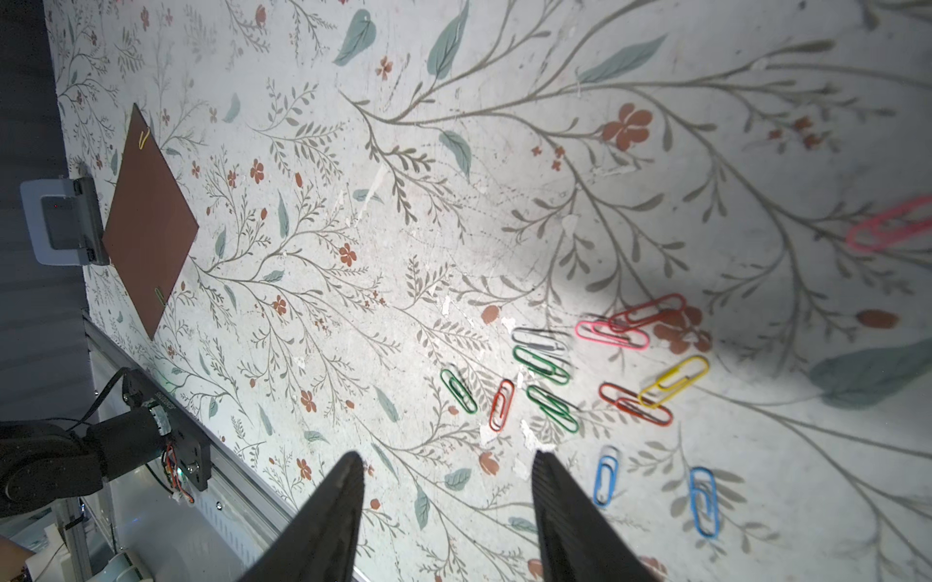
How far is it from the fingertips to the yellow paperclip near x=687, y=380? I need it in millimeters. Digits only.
98

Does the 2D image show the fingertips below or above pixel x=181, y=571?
above

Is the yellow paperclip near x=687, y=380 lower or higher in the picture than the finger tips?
higher

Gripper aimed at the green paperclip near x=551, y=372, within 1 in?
nope

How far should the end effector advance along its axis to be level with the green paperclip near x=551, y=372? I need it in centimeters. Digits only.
5.8

